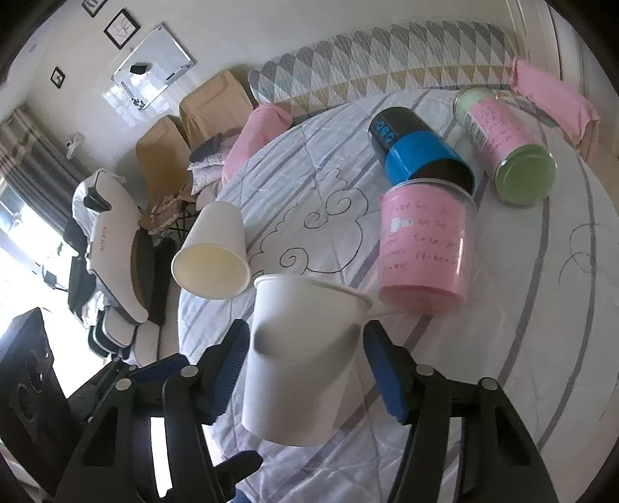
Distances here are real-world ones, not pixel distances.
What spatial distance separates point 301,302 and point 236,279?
12.8 centimetres

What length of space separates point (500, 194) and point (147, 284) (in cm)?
170.4

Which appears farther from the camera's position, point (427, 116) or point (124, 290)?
point (124, 290)

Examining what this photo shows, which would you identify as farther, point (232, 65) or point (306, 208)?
point (232, 65)

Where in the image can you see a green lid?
(526, 175)

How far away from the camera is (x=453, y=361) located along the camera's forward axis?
11.4 cm

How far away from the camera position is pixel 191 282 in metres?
0.21

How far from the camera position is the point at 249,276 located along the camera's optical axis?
0.21 metres

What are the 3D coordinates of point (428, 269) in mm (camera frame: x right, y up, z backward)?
(60, -2, -105)

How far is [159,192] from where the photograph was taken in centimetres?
152.9

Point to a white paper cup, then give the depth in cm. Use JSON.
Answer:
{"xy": [298, 359], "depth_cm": 10.3}

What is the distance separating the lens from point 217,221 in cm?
20.7

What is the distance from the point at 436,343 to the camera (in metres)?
0.13

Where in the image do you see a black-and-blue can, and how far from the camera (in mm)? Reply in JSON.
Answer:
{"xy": [414, 151], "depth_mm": 140}

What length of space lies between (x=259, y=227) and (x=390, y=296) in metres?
0.17

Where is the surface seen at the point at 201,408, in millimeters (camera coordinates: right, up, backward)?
(-33, -45, -61)

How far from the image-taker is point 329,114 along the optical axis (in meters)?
0.34

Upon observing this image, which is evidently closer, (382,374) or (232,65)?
(382,374)

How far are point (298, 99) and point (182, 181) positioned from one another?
1.00m

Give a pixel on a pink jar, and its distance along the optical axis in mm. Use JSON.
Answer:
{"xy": [425, 248], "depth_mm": 109}

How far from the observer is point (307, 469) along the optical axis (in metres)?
0.11
